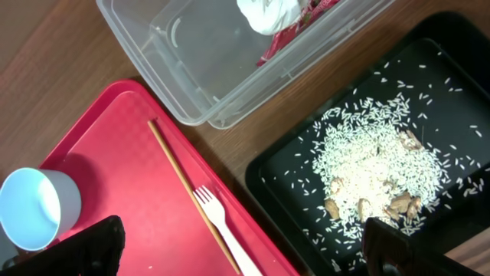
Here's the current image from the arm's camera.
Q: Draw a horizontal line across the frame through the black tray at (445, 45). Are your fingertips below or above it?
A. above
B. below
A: B
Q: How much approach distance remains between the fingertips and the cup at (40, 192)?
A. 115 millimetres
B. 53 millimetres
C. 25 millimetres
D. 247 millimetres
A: D
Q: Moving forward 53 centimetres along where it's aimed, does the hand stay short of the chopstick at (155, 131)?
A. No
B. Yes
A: A
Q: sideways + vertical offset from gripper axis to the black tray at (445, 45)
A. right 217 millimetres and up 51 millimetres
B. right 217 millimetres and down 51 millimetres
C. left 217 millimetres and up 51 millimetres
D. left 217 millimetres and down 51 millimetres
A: A
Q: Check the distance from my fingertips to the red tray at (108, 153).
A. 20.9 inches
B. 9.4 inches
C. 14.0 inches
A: C
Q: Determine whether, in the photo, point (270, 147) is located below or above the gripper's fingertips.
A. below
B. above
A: B
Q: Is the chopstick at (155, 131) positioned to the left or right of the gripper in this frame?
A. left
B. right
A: A
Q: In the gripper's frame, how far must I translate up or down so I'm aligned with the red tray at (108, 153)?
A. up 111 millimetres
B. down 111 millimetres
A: B
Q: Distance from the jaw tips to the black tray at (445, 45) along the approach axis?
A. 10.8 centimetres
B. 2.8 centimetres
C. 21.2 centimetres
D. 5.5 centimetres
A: C
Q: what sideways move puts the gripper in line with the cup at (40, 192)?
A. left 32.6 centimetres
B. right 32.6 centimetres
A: A
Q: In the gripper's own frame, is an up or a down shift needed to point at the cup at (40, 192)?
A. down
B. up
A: A
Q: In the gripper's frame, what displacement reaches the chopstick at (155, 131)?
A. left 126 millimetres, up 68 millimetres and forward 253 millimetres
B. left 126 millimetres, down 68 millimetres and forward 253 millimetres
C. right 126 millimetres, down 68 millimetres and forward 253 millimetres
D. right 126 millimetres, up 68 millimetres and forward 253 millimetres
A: B
